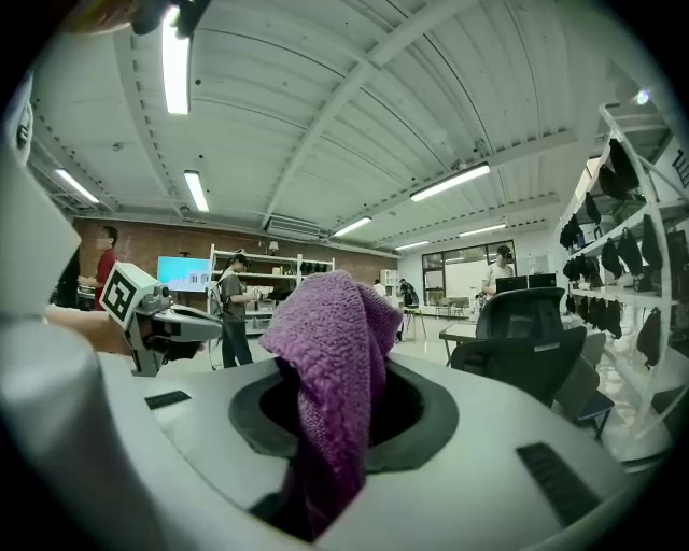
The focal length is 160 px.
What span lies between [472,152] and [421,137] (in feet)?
2.55

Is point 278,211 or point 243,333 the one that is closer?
point 243,333

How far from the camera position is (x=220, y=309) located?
5.152 feet

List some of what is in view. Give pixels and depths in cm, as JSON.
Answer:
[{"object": "cloth", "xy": [332, 362], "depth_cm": 7.0}]

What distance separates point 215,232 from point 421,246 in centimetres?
597.5

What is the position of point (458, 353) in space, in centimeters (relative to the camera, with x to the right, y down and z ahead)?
(33.5, 25.0, 39.9)

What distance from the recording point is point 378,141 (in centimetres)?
170.3

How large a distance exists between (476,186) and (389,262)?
353.7 cm

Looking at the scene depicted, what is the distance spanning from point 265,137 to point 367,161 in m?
1.40

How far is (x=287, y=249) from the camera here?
4.24 metres

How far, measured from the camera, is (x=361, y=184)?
8.628 feet

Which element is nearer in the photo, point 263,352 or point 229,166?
point 229,166

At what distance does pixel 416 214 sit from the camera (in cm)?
359.3

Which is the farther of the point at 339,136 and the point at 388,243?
the point at 388,243

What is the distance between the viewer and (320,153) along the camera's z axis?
75.54 inches

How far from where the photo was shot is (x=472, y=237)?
162.39 inches

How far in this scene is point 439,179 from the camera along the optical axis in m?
2.19

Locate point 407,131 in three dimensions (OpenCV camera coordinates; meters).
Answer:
(0.722, -1.617, 1.506)
